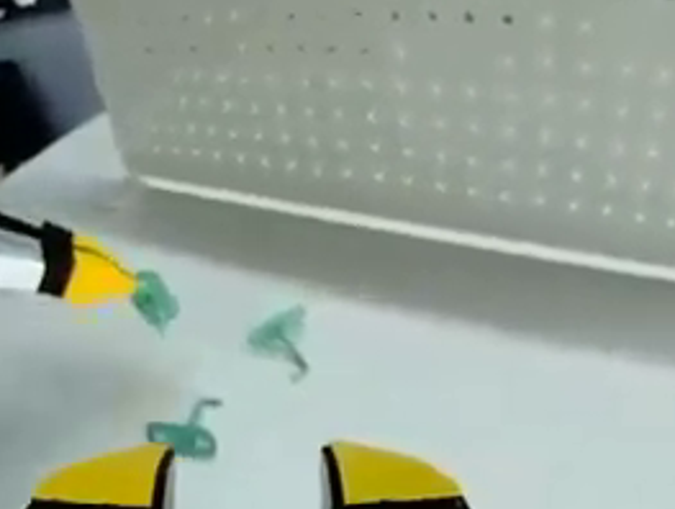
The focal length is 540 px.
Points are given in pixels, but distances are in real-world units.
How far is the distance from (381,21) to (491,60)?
0.256ft

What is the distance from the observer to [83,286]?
0.933ft

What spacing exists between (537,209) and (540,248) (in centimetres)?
3.4

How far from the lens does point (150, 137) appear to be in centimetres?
50.8

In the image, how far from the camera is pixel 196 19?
39.6 centimetres

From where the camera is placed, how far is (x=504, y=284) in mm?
383

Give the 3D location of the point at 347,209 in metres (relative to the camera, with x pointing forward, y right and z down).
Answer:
(0.457, 0.009, -0.037)

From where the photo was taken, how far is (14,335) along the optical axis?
0.385m

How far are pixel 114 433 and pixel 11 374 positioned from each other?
11.3 centimetres

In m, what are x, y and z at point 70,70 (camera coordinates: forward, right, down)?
(2.101, -1.169, -0.806)

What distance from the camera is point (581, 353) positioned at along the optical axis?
325mm

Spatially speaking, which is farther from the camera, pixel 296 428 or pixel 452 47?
pixel 452 47

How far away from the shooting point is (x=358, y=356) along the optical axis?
1.147 ft

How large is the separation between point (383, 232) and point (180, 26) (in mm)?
240

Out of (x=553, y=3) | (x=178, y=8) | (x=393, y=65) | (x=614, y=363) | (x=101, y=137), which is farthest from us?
(x=101, y=137)

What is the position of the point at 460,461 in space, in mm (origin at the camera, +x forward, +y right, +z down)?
(281, 70, 114)

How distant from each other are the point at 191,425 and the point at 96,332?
14.2cm

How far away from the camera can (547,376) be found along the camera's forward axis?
316 mm

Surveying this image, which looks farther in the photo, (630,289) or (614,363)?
(630,289)

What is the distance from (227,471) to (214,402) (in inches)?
2.09

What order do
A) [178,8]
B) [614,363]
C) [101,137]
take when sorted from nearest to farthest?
[614,363] → [178,8] → [101,137]

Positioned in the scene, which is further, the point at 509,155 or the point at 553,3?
the point at 509,155

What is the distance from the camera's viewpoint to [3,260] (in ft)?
0.790
